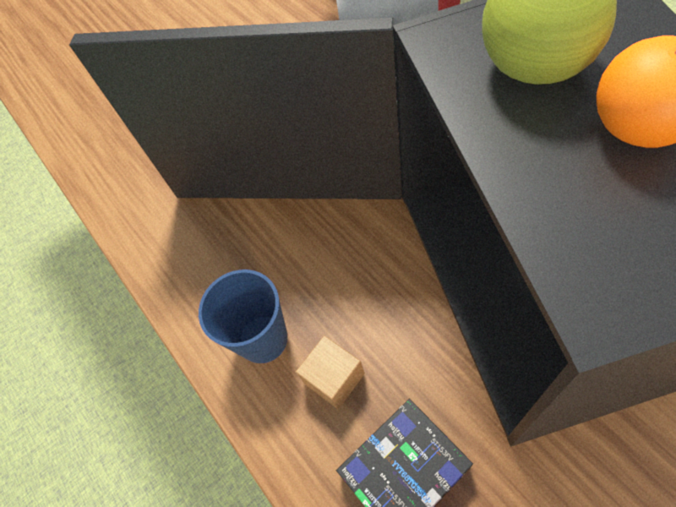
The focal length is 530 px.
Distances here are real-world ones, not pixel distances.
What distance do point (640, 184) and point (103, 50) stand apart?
1.372ft

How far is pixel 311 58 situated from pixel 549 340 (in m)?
0.330

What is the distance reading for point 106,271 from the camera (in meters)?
1.388

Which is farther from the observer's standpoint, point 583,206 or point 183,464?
point 183,464

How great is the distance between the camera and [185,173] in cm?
59.4

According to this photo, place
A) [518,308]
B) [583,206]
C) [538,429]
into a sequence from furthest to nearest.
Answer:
1. [518,308]
2. [538,429]
3. [583,206]

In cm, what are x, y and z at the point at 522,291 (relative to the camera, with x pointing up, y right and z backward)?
(-3.7, 18.1, -52.0)

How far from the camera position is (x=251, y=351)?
0.476 m

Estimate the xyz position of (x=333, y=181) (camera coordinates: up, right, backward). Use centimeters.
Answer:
(7.9, -0.5, -57.8)

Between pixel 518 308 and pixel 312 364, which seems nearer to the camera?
pixel 312 364

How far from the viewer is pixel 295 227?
60.1 centimetres

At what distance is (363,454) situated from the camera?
0.446 m

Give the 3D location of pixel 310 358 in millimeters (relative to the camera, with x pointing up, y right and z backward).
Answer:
(-95, -25, -480)

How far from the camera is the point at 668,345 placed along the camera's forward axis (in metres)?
0.266

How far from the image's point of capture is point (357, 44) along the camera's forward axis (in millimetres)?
414

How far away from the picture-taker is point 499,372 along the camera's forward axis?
48.6cm

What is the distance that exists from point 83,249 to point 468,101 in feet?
4.368

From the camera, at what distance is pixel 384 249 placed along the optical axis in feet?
1.876

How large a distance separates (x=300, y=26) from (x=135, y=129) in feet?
0.716

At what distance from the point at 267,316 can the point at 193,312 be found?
0.278ft

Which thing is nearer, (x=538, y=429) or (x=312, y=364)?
(x=538, y=429)

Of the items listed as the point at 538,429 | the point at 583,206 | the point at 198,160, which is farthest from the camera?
the point at 198,160

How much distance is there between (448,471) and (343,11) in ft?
1.353
